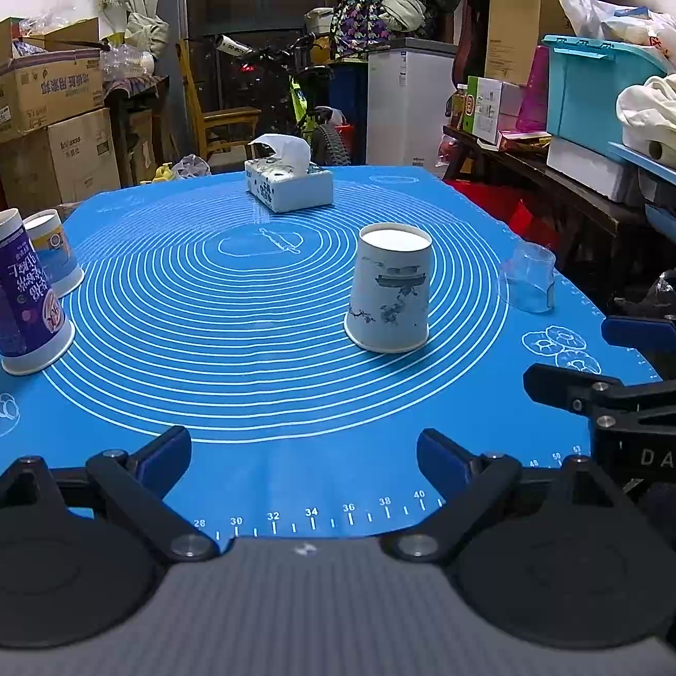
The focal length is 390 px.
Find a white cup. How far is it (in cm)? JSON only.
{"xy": [385, 320], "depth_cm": 27.4}
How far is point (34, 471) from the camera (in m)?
0.07
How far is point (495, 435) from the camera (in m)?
0.22
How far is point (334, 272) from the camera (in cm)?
38.7
